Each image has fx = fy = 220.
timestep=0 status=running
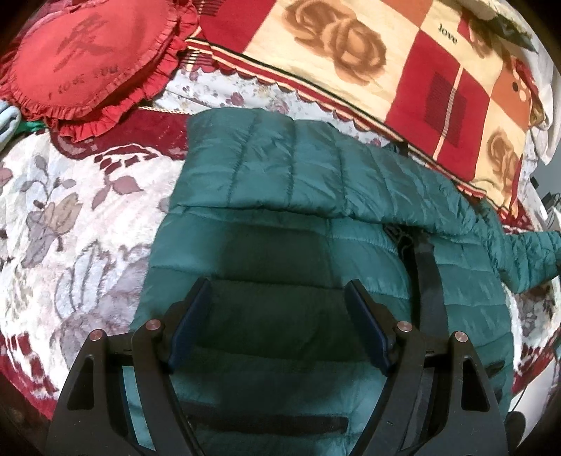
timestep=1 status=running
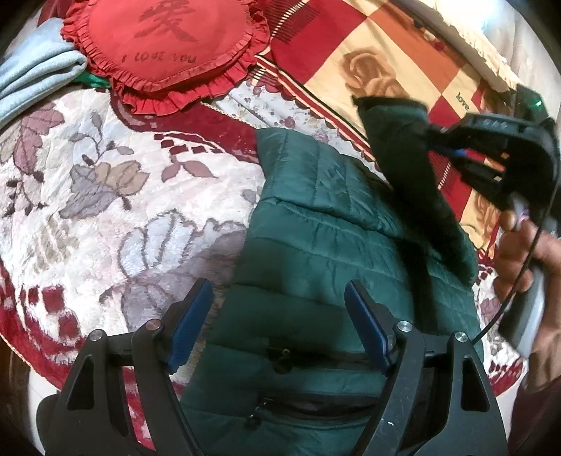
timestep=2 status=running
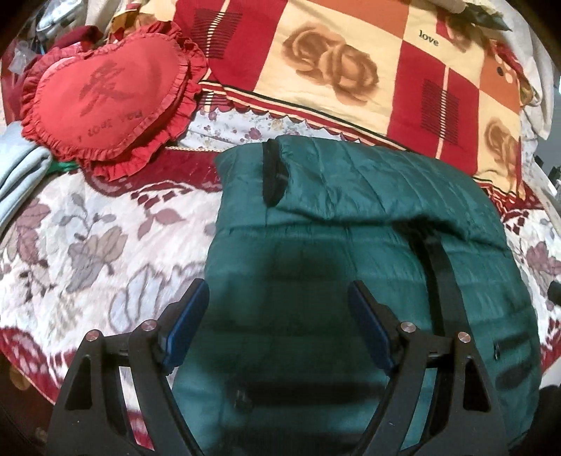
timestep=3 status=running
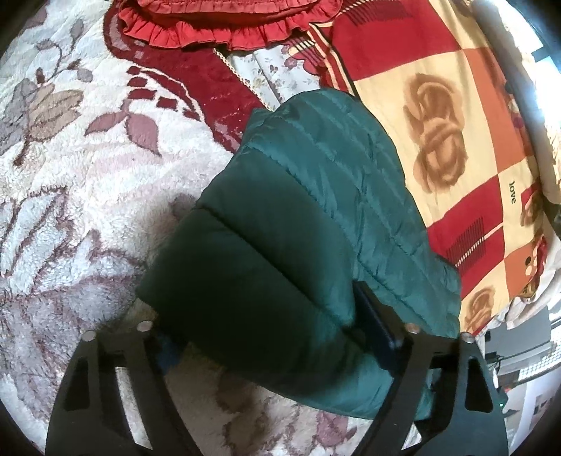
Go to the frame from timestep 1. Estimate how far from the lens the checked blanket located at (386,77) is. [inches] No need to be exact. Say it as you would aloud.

fourteen inches

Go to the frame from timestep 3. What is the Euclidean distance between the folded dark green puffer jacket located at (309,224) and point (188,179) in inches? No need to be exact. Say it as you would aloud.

four inches

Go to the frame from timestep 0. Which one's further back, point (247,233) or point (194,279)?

point (247,233)

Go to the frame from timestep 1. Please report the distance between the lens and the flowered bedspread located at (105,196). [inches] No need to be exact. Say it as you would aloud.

eight inches

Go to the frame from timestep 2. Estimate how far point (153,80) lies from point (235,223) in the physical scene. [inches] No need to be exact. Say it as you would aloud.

fourteen inches

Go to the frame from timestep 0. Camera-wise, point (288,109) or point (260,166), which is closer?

point (260,166)

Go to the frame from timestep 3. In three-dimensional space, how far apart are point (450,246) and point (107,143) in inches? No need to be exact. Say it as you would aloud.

twenty-one inches

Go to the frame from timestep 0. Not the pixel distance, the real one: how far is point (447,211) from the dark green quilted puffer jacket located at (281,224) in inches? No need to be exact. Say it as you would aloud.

nine inches

